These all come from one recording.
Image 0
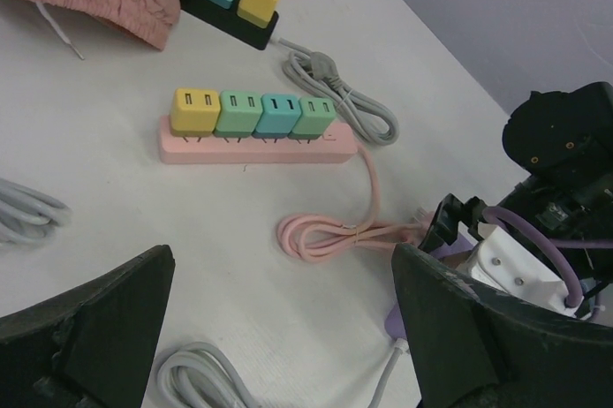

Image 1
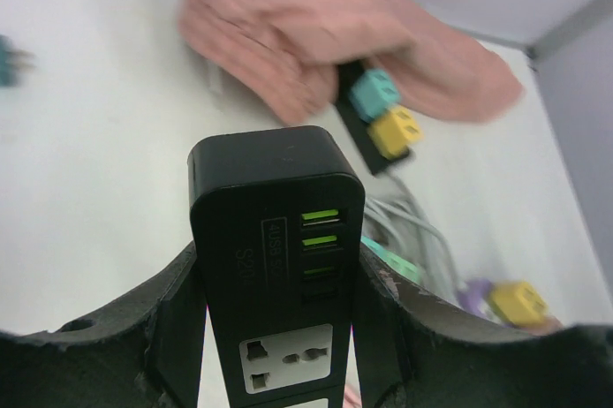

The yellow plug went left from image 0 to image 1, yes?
no

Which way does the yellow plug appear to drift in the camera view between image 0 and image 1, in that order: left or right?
right

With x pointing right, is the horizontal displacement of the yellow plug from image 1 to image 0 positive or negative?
negative

